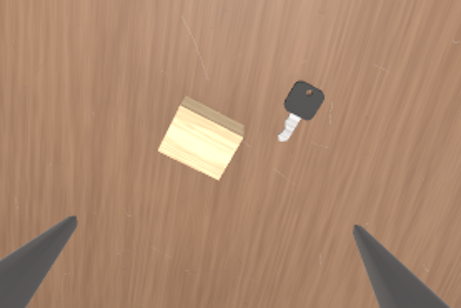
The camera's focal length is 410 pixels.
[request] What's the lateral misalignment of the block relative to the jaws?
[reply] left: 0.6 inches
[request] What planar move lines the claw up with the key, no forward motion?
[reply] right: 1.8 inches; up: 0.6 inches
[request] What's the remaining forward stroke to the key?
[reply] 4.6 inches
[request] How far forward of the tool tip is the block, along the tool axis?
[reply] 3.9 inches
